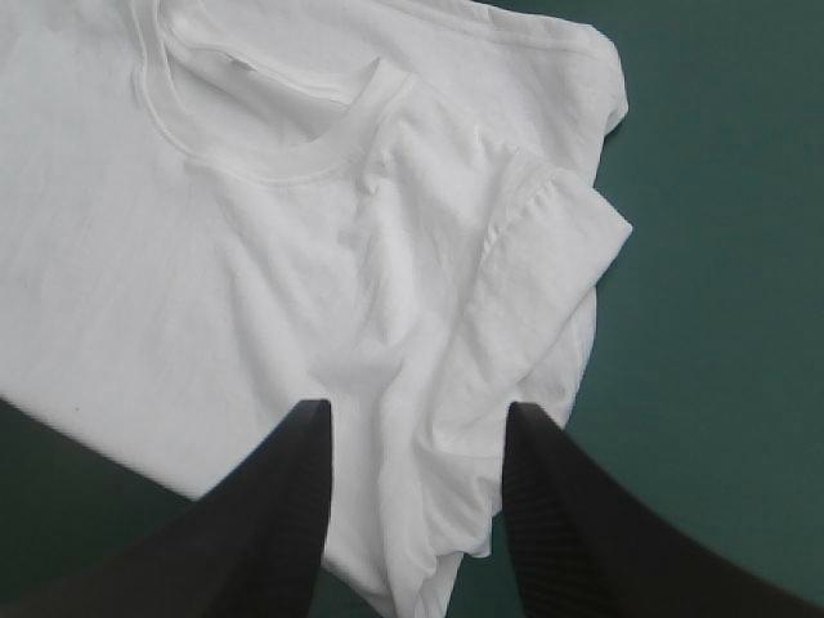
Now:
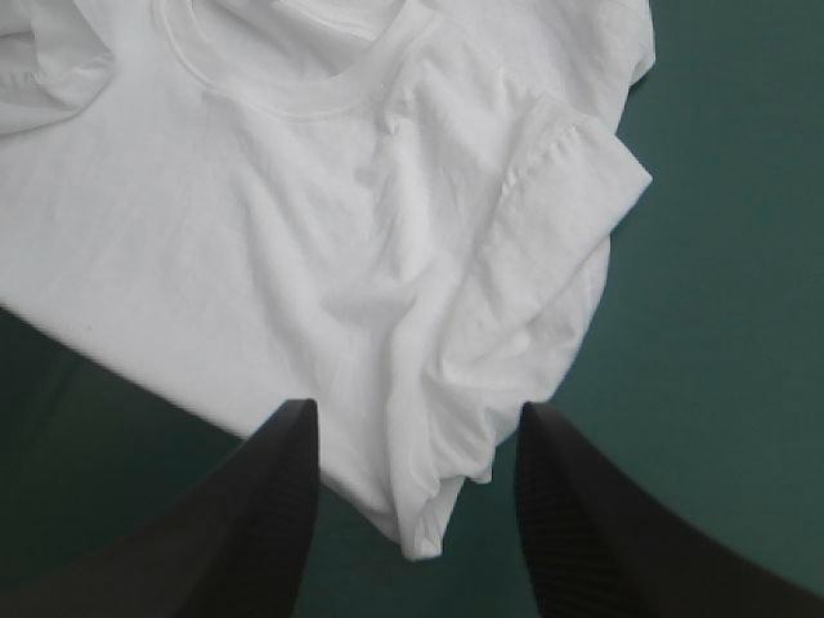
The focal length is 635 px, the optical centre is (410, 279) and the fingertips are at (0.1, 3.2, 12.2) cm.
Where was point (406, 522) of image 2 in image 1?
[404, 605]
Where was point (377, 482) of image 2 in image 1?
[373, 561]
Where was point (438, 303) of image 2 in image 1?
[426, 366]
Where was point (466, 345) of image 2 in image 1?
[456, 410]
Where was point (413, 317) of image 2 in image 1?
[402, 382]
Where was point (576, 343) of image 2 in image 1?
[568, 401]
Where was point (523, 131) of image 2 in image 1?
[501, 187]
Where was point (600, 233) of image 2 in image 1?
[585, 286]
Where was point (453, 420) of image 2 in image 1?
[447, 491]
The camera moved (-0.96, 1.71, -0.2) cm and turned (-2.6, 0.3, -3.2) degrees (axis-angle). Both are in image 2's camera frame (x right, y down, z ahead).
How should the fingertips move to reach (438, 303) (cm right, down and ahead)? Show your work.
Same point in image 1: (426, 366)
Lens distortion: small
Corrected for the turn = (426, 366) rotated by (2.6, -0.3, 3.2) degrees = (419, 337)
Parallax in y = 337 − 303 = 34 px
Pixels from centre = 337 − 279 = 58 px
Depth = (focal length × move down − pixels from centre × move ahead) ÷ parallax = (635 × 1.71 − 58 × (-0.2)) ÷ 34 = (1085.85 − (-11.6)) ÷ 34 = 1097.45 ÷ 34 = 32.3 cm
Right of the camera = (x − centre x) × depth ÷ focal length = (438 − 410) × 32.3 ÷ 635 = 1.4 cm
Down from the camera = (y − centre y) × depth ÷ focal length = (303 − 279) × 32.3 ÷ 635 = 1.2 cm
Offset = (right, down, depth) − fingertips = (1.4, 1.2, 32.3) − (0.1, 3.2, 12.2) = (1.3, -2.0, 20.1) cm
Would the fingertips close on that exact spot? no
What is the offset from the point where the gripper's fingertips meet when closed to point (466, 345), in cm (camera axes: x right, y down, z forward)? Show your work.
Same point in image 1: (456, 410)
Lens distortion: small
Corrected for the turn = (456, 410) rotated by (2.6, -0.3, 3.2) degrees = (446, 382)
Parallax in y = 382 − 345 = 37 px
Pixels from centre = 382 − 279 = 103 px
Depth = (focal length × move down − pixels from centre × move ahead) ÷ parallax = (635 × 1.71 − 103 × (-0.2)) ÷ 37 = (1085.85 − (-20.6)) ÷ 37 = 1106.45 ÷ 37 = 29.9 cm
Right of the camera = (x − centre x) × depth ÷ focal length = (466 − 410) × 29.9 ÷ 635 = 2.6 cm
Down from the camera = (y − centre y) × depth ÷ focal length = (345 − 279) × 29.9 ÷ 635 = 3.1 cm
Offset = (right, down, depth) − fingertips = (2.6, 3.1, 29.9) − (0.1, 3.2, 12.2) = (2.5, -0.1, 17.7) cm
Would the fingertips close on that exact spot? no
